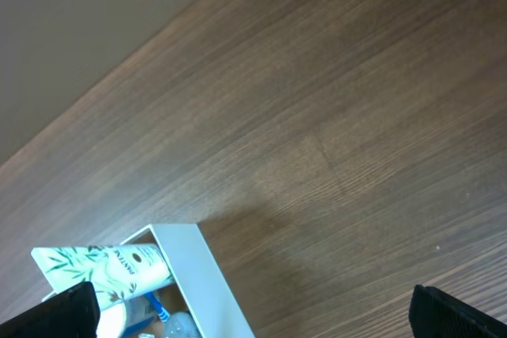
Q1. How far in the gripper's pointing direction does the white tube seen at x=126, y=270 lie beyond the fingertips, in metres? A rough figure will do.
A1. 0.17 m.

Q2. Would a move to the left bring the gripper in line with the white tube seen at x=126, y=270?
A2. Yep.

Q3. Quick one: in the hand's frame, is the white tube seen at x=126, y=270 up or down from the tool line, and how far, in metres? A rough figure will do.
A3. 0.14 m down.

